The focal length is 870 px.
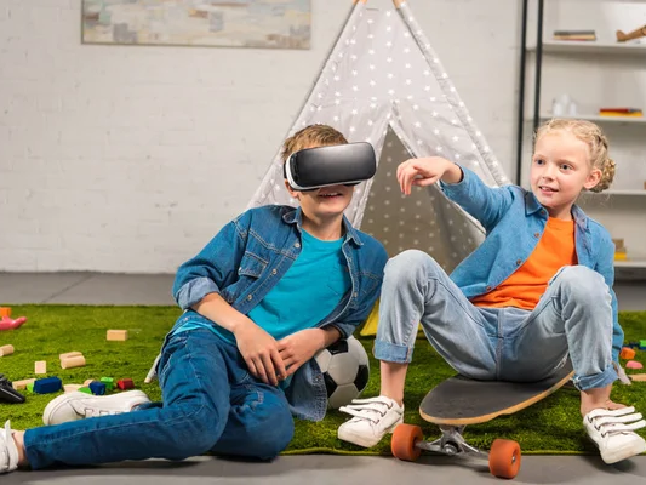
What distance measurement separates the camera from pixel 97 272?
17.8 feet

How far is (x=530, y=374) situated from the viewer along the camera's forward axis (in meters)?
2.00

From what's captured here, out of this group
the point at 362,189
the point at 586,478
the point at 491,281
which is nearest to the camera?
the point at 586,478

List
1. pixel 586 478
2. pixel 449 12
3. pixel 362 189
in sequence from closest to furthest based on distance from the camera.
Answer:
pixel 586 478
pixel 362 189
pixel 449 12

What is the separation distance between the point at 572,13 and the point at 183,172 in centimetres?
262

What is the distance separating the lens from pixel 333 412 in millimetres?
2172

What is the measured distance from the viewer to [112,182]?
17.6 ft

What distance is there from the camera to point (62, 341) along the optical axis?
3.17 meters

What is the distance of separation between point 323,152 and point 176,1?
3690 millimetres

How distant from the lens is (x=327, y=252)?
6.91 feet

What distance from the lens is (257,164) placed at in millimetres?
5428

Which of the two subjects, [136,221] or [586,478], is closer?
[586,478]

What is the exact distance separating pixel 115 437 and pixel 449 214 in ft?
5.79

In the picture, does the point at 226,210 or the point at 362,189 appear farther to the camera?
the point at 226,210

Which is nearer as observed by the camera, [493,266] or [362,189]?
[493,266]

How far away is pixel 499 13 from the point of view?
5392 millimetres

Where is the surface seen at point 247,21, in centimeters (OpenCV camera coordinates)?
(-46, -135, 531)

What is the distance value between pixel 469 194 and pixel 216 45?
361cm

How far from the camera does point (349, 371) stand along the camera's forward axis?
2.13m

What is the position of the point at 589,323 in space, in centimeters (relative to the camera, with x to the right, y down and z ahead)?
(54, 16, 177)

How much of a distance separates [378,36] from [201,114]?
2.51 metres

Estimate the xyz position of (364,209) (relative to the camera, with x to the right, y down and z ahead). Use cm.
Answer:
(15, -12, 308)

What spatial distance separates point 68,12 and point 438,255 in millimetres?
3096
